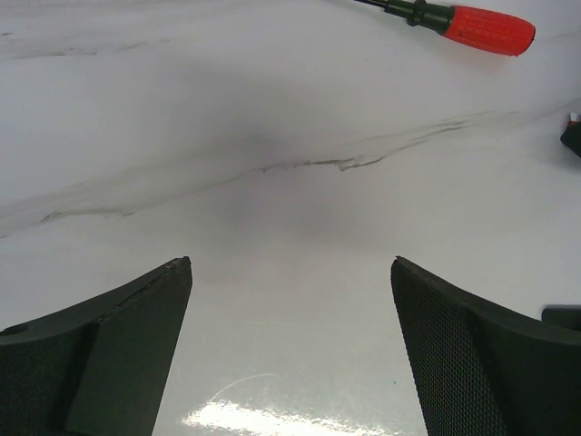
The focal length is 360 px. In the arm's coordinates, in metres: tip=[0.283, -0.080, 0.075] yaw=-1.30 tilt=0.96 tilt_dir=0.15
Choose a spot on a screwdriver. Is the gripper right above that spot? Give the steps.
Screwdriver: pixel (495, 32)
Where the gripper would land: (260, 256)
Offset right in the picture ~ 0.149 m
Offset up in the picture ~ 0.144 m
Picture right, in the arm's axes = (cos(yaw), sin(yaw)) = (cos(-1.30), sin(-1.30)) = (0.267, -0.964)
Picture up, in the arm's axes = (-sin(yaw), cos(yaw)) = (0.964, 0.267)
Move = offset right * picture right + offset up * picture up = 0.149 * (0.267, -0.964) + 0.144 * (0.964, 0.267) = (0.179, -0.105) m
New position = tip + move = (0.283, -0.080) + (0.179, -0.105) = (0.462, -0.185) m
Distance to move = sqrt(0.179**2 + (-0.105)**2) = 0.208 m
Lined up (within 0.02 m)? 0.208 >= 0.02, so no
